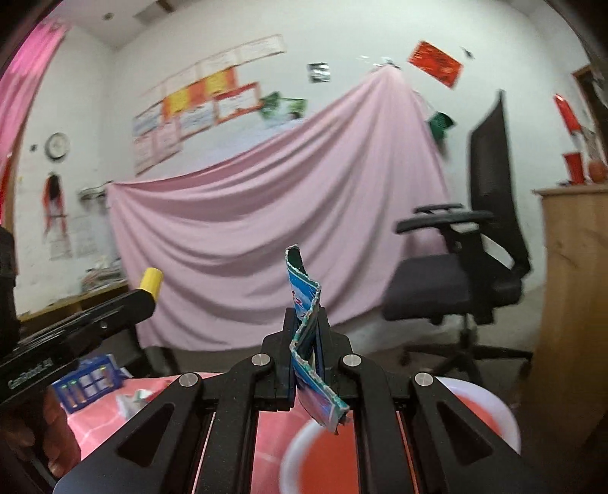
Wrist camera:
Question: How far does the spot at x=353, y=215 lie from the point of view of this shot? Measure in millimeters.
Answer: 1023 mm

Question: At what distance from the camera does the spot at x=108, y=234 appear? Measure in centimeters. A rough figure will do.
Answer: 125 cm

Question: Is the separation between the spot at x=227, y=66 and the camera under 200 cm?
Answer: yes

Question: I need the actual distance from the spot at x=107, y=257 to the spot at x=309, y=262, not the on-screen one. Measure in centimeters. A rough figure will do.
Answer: 126 cm

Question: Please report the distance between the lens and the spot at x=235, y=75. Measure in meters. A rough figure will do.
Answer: 1.04 m

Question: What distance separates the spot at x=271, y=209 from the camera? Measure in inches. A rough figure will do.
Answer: 42 in

